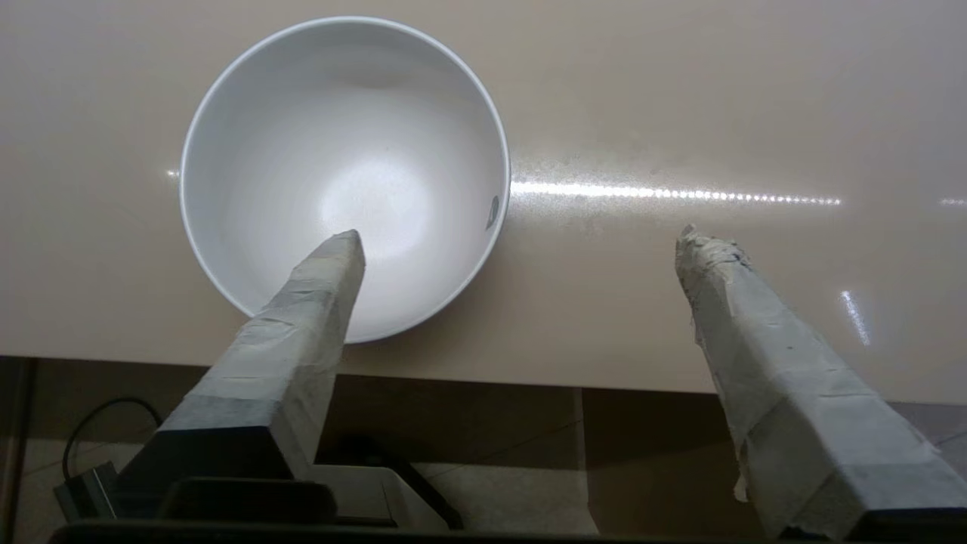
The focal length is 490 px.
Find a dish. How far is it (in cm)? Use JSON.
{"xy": [339, 150], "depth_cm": 20.9}
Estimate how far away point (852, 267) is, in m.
0.225
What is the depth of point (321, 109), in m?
0.199
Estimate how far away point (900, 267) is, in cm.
22.5
